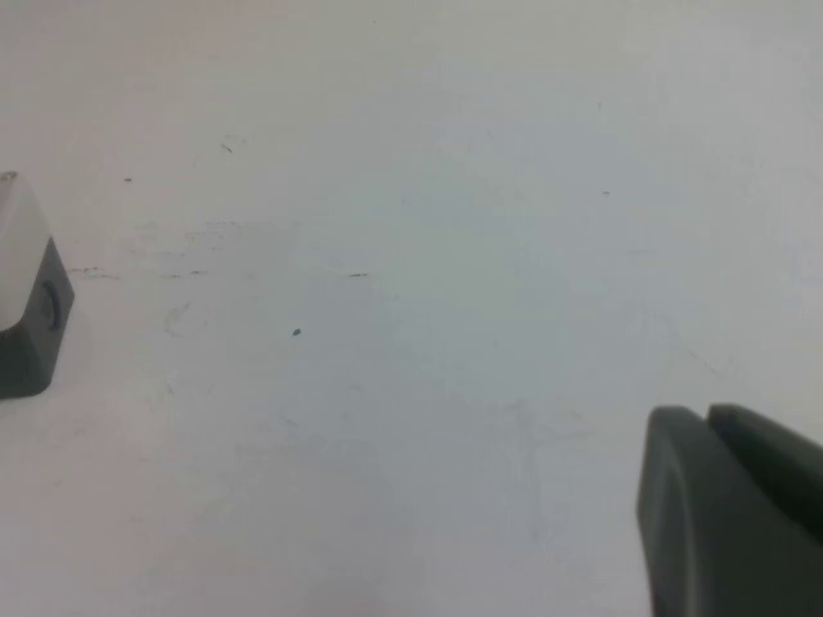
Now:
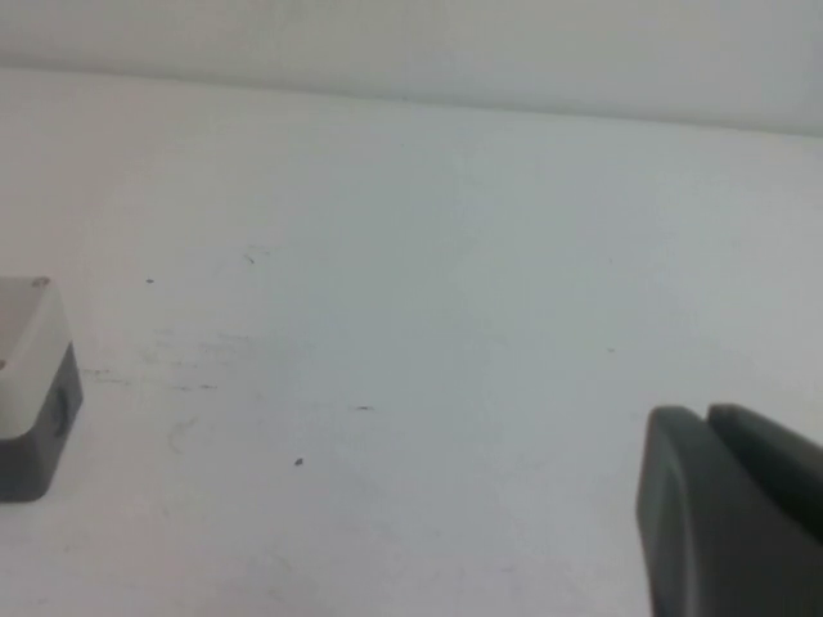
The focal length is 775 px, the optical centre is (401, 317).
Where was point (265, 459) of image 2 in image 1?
[263, 333]
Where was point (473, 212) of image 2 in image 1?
[455, 74]
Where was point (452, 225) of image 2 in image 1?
[433, 90]
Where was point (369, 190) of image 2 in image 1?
[344, 65]
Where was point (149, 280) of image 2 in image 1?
[127, 179]
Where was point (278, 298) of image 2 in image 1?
[260, 181]
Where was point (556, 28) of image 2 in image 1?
out of view
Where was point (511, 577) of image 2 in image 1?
[515, 414]
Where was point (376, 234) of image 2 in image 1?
[355, 107]
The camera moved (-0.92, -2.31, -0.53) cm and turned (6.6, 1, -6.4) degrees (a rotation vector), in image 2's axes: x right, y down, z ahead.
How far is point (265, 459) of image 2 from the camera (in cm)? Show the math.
Same point in image 1: (263, 333)
Lens distortion: small
Without the rotation = (263, 333) rotated by (-6.6, -1, 6.4) degrees = (242, 406)
Shift in y = 406 - 459 = -53 px
Pixels from centre = 406 - 317 = 89 px
Depth = (focal length · move down - pixels from centre · move ahead) / shift = (775 · (-2.31) - 89 · (-0.53)) / (-53) = (-1790.25 - (-47.17)) / (-53) = -1743.08 / (-53) = 32.9 cm
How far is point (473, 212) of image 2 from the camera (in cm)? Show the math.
Same point in image 1: (455, 74)
Lens distortion: small
Without the rotation = (455, 74) rotated by (-6.6, -1, 6.4) degrees = (461, 176)
Shift in y = 176 - 212 = -36 px
Pixels from centre = 176 - 317 = -141 px
Depth = (focal length · move down - pixels from centre · move ahead) / shift = (775 · (-2.31) - (-141) · (-0.53)) / (-36) = (-1790.25 - 74.73) / (-36) = -1864.98 / (-36) = 51.8 cm
